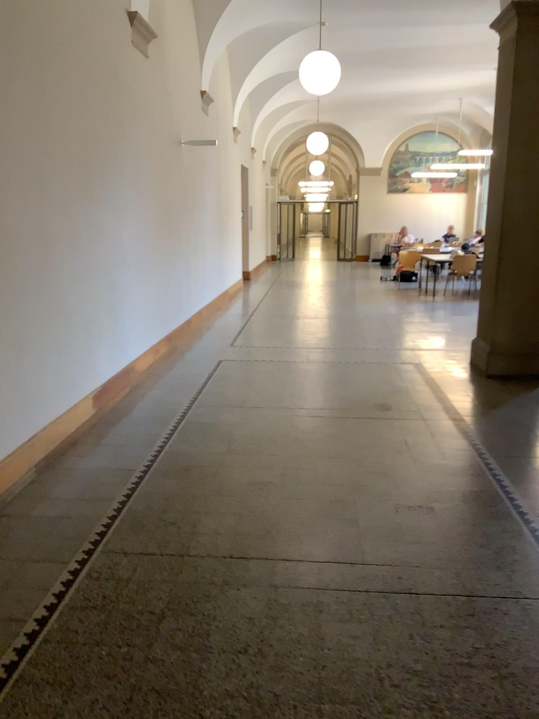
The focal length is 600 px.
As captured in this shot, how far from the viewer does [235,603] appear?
93.2 inches

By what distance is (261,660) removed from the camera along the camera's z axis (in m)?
2.04

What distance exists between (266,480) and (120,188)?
9.08 feet

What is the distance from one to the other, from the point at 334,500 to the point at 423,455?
94 cm

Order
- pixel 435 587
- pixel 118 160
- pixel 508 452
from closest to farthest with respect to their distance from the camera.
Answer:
pixel 435 587
pixel 508 452
pixel 118 160

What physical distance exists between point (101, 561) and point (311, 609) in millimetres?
953

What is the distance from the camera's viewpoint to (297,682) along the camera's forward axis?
75.2 inches

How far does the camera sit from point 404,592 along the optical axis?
2.44 metres

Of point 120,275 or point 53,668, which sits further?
point 120,275

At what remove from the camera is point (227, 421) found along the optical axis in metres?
4.47

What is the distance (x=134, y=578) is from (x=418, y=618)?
1158 millimetres

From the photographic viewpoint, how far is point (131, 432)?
4.26 metres

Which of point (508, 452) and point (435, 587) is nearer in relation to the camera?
point (435, 587)

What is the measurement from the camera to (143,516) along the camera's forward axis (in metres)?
3.03

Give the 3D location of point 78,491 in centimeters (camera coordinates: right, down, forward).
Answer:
(-105, 77, 331)

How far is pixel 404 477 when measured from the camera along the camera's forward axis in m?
3.55

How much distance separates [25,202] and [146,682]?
2.64 meters

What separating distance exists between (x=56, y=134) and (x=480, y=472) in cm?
338

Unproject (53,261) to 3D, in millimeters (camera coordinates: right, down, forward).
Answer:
(-1359, -571, 3781)

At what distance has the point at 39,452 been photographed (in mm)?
3771

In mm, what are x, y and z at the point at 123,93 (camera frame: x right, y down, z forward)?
(-1198, -2141, 4949)

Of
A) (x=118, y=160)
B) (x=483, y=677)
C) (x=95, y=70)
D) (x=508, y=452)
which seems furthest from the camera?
(x=118, y=160)
